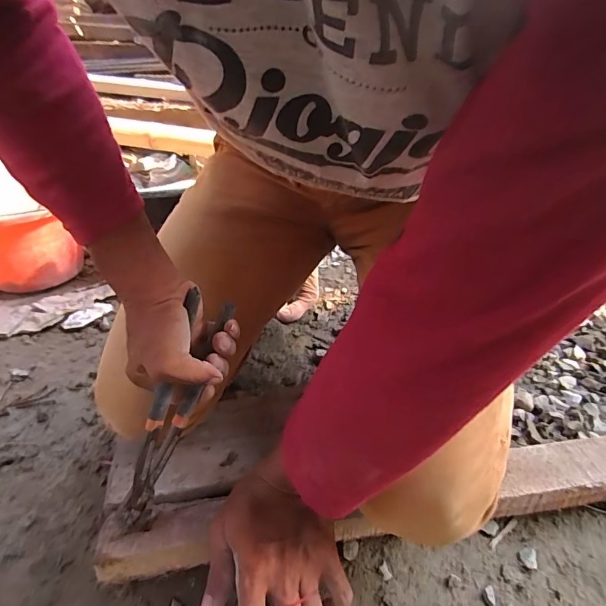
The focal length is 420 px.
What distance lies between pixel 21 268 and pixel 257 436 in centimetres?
53.5

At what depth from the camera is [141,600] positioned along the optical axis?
0.379 meters

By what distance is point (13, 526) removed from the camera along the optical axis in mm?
437

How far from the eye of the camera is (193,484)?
0.436 meters

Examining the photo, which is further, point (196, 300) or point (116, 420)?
point (116, 420)

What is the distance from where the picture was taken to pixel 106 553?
368 mm

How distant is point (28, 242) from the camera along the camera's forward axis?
70.2 cm

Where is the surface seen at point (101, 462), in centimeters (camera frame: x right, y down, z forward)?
(-24.2, 19.3, 50.0)

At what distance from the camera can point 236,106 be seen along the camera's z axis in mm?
234

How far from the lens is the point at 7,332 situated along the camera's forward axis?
0.685 m

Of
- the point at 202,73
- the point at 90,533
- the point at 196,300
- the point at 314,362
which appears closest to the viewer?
the point at 202,73

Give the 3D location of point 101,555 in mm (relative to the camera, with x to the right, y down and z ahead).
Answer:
(-178, 224, 368)

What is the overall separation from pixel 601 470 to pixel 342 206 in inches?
15.83

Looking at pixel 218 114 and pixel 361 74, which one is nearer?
pixel 361 74

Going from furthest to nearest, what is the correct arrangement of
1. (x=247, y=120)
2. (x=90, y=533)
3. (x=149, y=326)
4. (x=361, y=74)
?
(x=90, y=533) → (x=149, y=326) → (x=247, y=120) → (x=361, y=74)

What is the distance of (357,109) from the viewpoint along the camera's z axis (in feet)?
0.674

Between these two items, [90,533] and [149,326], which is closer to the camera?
[149,326]

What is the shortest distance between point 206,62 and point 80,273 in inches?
29.01

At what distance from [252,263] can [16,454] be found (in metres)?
0.376

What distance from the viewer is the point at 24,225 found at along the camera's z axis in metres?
0.683

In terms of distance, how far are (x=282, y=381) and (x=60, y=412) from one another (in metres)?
0.308

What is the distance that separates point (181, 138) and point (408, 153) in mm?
1090

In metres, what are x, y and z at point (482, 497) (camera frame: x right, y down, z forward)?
(0.145, 0.157, 0.335)
